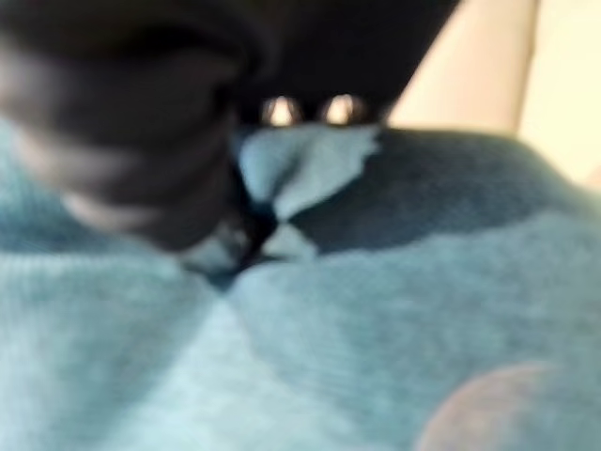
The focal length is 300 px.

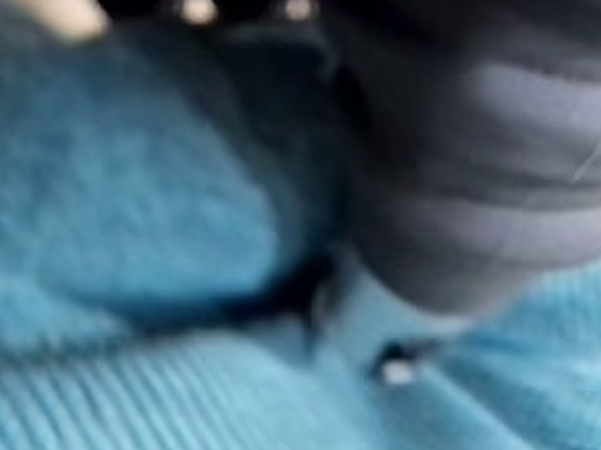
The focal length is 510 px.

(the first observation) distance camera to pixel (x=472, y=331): 7.5 cm
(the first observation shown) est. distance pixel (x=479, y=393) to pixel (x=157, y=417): 8.4 cm
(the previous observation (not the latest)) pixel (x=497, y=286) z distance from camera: 7.7 cm
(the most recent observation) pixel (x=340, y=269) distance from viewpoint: 7.8 cm
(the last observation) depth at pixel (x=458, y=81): 6.2 cm
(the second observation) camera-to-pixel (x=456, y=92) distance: 6.2 cm
